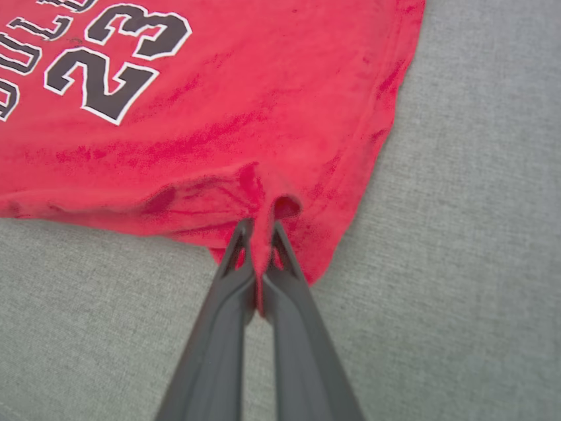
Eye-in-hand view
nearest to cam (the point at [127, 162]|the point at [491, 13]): the point at [127, 162]
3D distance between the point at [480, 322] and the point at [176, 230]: 14.0 cm
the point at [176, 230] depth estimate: 15.6 cm
